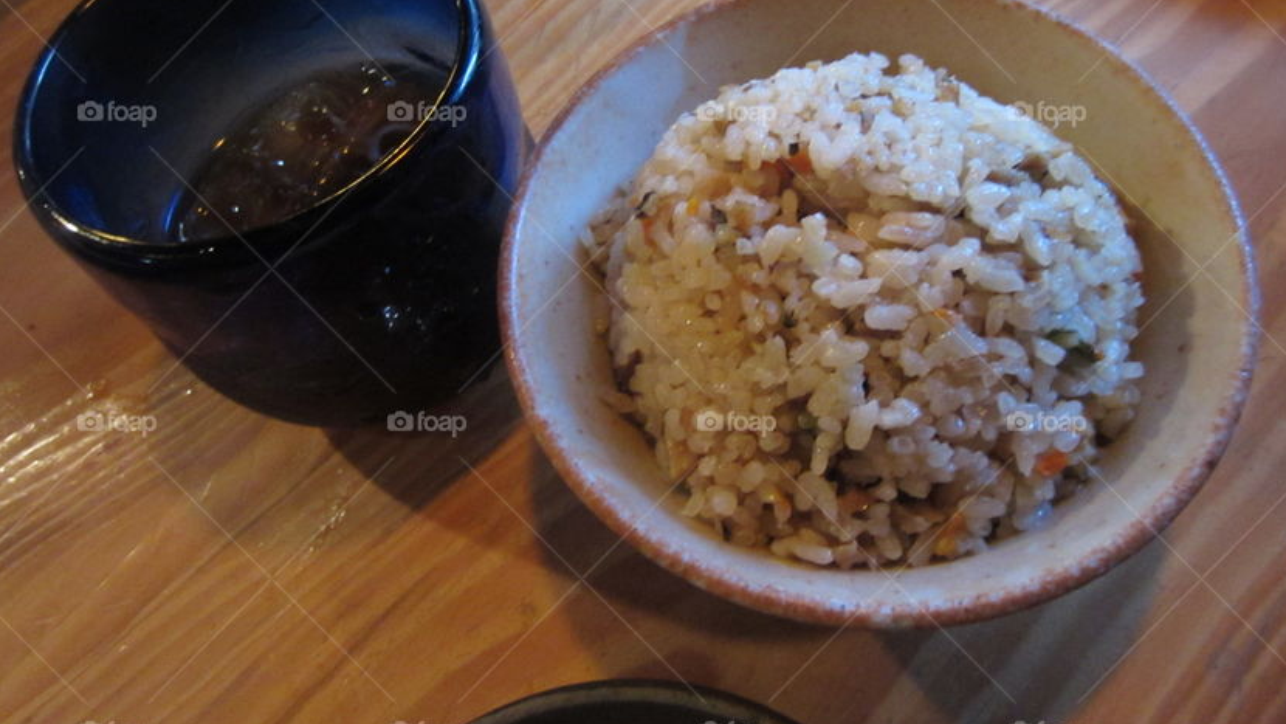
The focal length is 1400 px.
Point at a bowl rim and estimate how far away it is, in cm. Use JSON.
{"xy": [883, 610], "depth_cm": 20.2}
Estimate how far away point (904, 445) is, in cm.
22.2
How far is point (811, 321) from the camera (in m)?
0.229
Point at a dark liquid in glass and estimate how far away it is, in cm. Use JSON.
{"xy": [302, 146], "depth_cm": 26.9}
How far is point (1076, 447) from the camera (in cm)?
23.1
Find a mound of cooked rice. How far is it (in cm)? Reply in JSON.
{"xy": [869, 315], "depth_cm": 22.5}
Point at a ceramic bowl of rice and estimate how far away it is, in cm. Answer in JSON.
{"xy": [879, 303], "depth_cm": 22.8}
